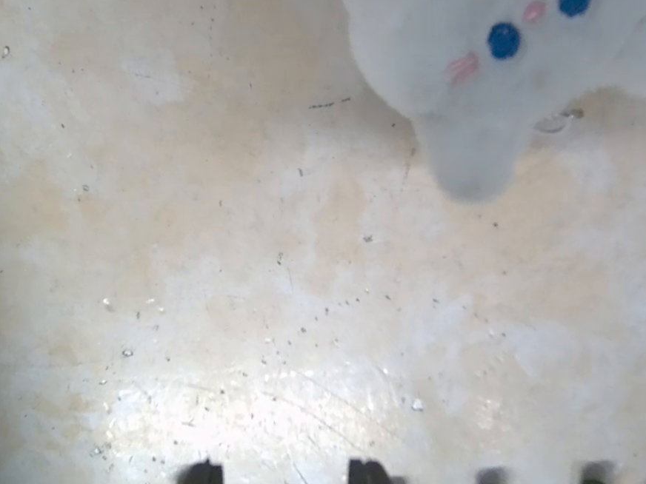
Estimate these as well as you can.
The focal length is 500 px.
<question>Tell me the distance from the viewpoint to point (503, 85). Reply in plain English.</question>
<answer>Roughly 11.5 cm.</answer>
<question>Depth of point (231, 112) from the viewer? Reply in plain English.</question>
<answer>Depth: 15.0 cm.</answer>
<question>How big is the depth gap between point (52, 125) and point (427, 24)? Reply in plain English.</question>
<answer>Looks like 4.1 cm.</answer>
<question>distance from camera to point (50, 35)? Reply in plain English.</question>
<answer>Somewhere near 14.3 cm.</answer>
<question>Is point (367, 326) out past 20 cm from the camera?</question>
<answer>No</answer>
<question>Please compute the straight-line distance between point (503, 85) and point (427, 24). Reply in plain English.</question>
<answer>About 2.1 cm, straight-line.</answer>
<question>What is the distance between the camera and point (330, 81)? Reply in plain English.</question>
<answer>Looks like 14.9 cm.</answer>
